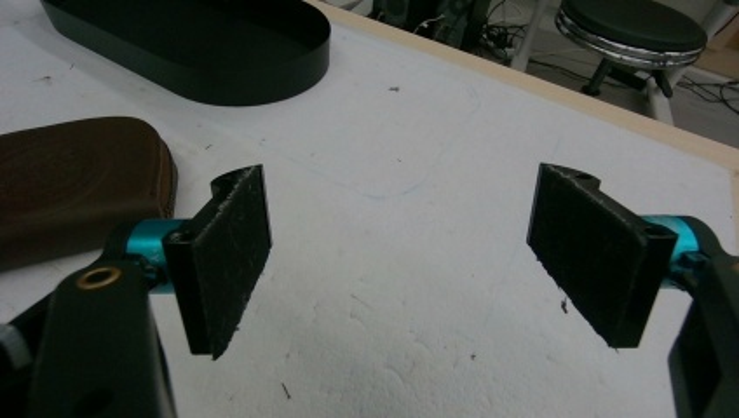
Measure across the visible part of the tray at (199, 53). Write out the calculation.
Physical size ≈ 19.8 cm
Edges: (98, 53), (328, 53)
Size in pixels = 328 - 98 = 230 px
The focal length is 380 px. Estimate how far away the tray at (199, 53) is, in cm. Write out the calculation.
Distance = focal length · physical size / size in pixels = 380 · 19.8 / 230 = 32.7 cm
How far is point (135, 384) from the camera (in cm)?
4.8
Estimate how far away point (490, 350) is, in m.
0.18
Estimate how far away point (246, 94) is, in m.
0.29
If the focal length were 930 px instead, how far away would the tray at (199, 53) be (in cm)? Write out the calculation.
Distance = focal length · physical size / size in pixels = 930 · 19.8 / 230 = 80.1 cm
